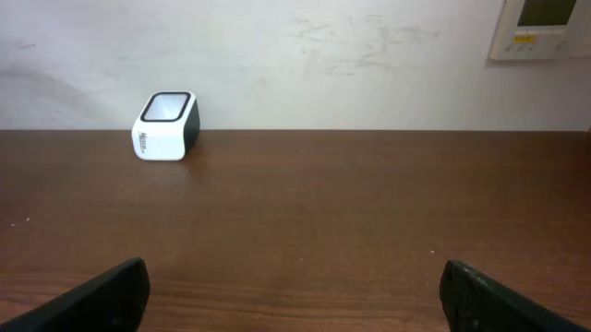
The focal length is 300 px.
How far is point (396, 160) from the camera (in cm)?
51.3
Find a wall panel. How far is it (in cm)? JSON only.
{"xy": [545, 27], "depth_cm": 50.3}
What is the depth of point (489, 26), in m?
0.52
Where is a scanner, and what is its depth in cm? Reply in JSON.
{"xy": [167, 124], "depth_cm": 49.9}
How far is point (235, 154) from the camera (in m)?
0.54
